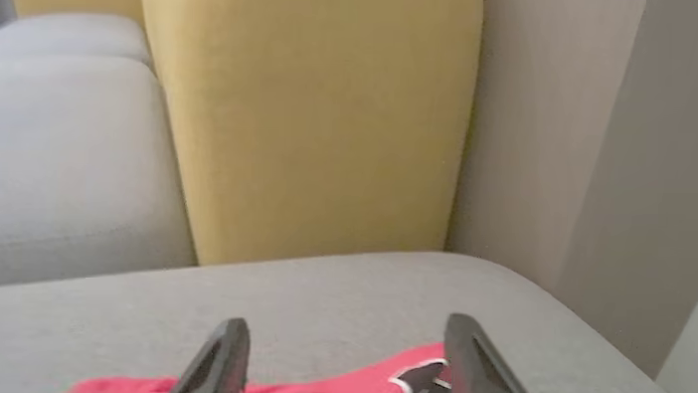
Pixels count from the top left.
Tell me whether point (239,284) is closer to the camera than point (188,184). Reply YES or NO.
YES.
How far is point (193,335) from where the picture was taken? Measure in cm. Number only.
30.4
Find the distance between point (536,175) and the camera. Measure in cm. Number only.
50.5
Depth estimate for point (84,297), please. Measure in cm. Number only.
34.1
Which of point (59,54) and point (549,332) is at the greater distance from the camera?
point (59,54)
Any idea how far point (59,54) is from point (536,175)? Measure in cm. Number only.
149.0
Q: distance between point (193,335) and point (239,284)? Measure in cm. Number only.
7.8
